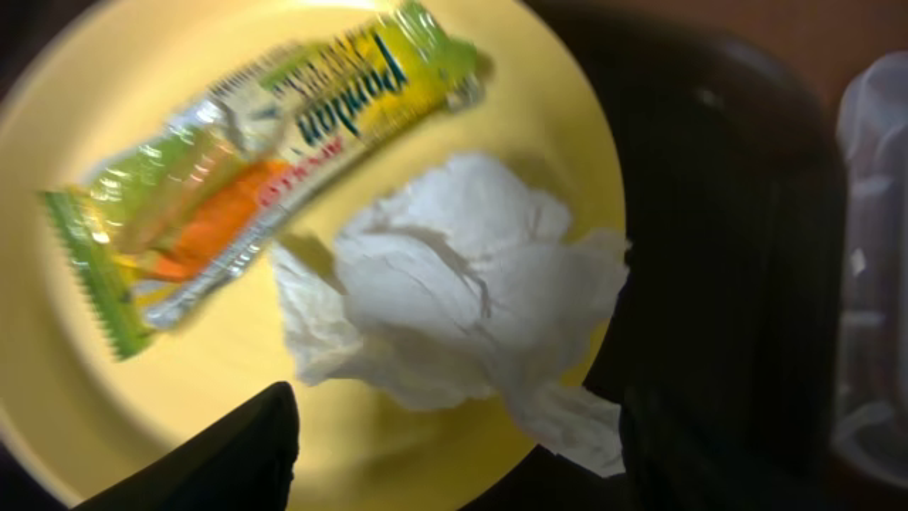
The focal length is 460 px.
- remaining end effector advance to the yellow plate @ (100, 413): 1.0 in
- the yellow plate @ (100, 413) L/R of the jaws: left
